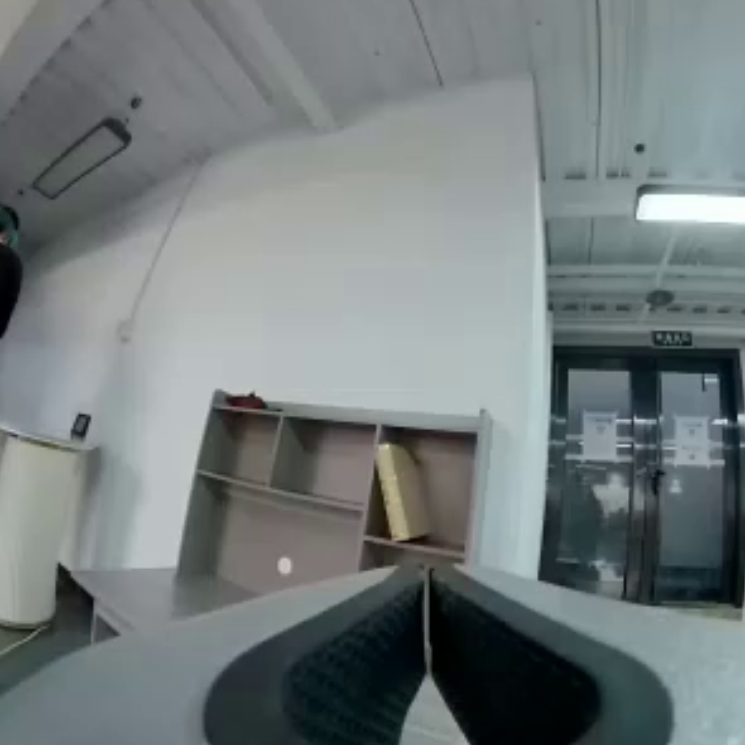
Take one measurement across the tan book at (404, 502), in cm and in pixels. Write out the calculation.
Physical size ≈ 22.4 cm
Endpoints: (392, 445), (412, 539)
Size in the image = √((412 - 392)² + (539 - 445)²) = 96 px
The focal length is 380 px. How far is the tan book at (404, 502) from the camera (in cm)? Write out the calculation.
Depth = focal length × physical size / size in the image = 380 × 22.4 / 96 = 88.7 cm
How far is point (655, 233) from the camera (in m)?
2.23
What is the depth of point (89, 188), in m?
2.23
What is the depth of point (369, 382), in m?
1.15
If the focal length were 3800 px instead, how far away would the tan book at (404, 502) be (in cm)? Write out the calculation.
Depth = focal length × physical size / size in the image = 3800 × 22.4 / 96 = 886.7 cm
